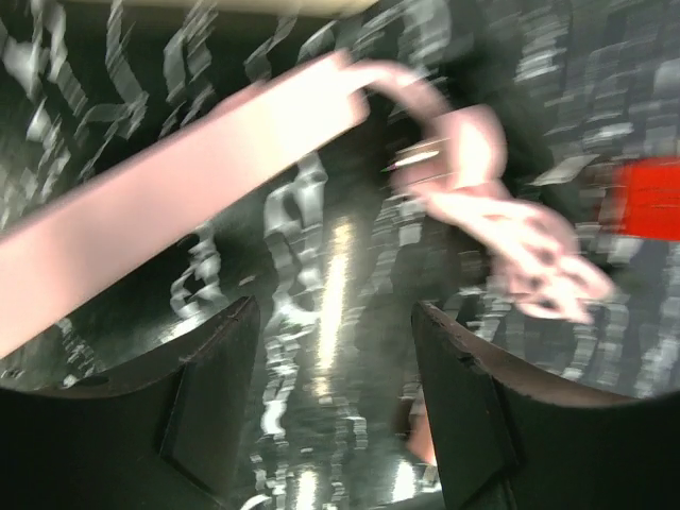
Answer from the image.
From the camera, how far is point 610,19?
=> 12.4 in
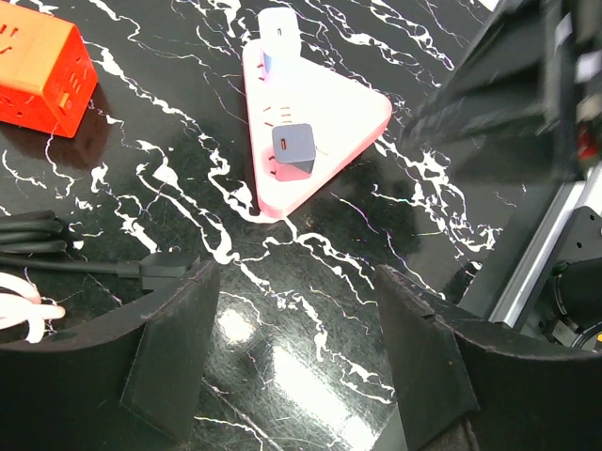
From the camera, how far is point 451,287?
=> 12.7 in
